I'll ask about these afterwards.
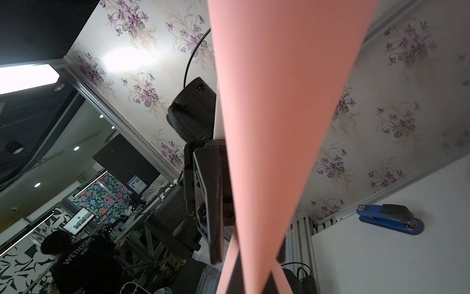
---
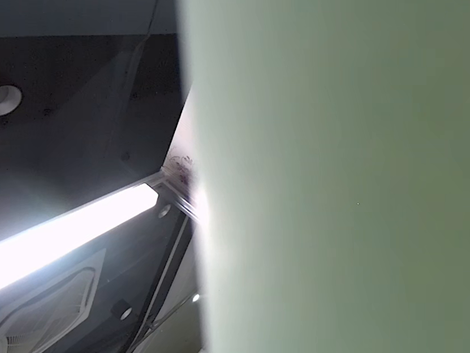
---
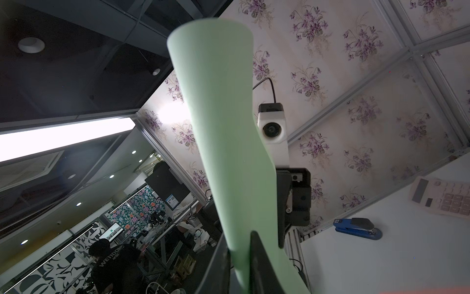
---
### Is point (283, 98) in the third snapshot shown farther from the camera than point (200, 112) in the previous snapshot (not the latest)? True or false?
true

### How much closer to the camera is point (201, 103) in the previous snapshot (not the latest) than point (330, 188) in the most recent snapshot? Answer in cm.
63.5 centimetres

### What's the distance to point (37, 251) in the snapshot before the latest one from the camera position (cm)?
73.5 centimetres

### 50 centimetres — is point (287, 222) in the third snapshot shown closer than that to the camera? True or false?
true

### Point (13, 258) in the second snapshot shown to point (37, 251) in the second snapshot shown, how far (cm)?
3.2 centimetres

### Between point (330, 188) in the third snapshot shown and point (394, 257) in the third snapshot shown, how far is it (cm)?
31.1 centimetres

